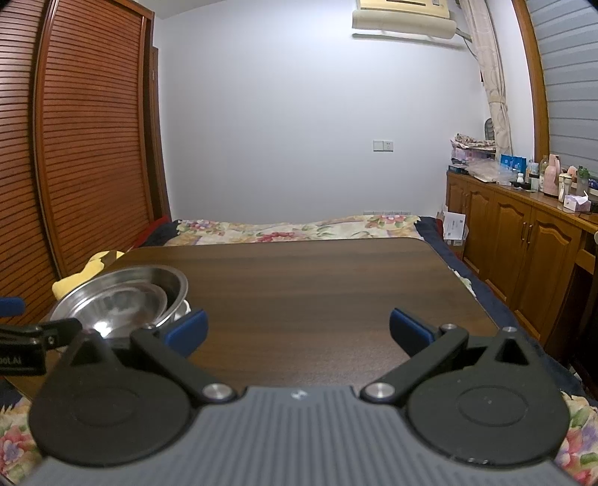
Question: distance camera the spot at pixel (300, 27)
(a) 3.36 meters
(b) 1.77 meters
(c) 0.93 meters
Answer: b

Question: From the camera, how far is the spot at pixel (186, 87)?
(a) 2.01 meters
(b) 3.19 meters
(c) 5.07 meters
(d) 8.05 meters
Answer: a

Question: is the spot at pixel (331, 175) nearer to camera compared to the spot at pixel (522, 129)
(a) Yes
(b) No
Answer: b

